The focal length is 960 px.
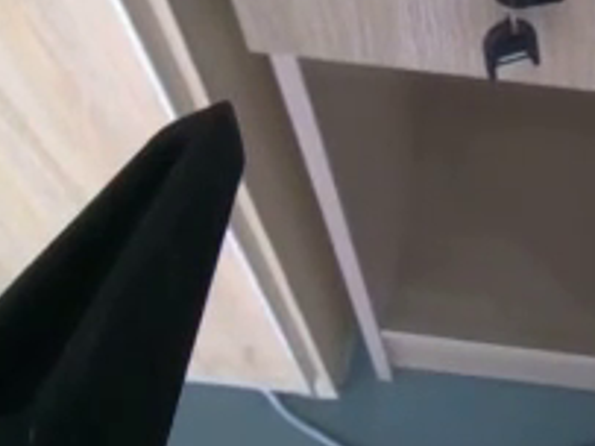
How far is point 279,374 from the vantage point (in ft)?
2.893

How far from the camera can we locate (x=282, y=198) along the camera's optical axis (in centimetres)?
67.1

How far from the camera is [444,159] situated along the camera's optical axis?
958 mm

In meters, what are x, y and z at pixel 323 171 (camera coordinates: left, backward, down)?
(-0.021, -0.622, -0.032)

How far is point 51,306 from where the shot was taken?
10.2 cm

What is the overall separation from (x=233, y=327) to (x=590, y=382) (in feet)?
1.181

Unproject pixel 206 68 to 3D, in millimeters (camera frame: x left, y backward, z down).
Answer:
(42, -511, -78)

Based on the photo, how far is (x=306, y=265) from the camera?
75.7 cm

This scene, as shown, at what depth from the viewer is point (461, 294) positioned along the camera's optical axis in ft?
2.914

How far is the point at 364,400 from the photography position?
1004mm

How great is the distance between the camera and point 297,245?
728 millimetres

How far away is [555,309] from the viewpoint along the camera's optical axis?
864 millimetres

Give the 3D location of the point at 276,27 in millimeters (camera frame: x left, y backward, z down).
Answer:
(7, -470, -93)
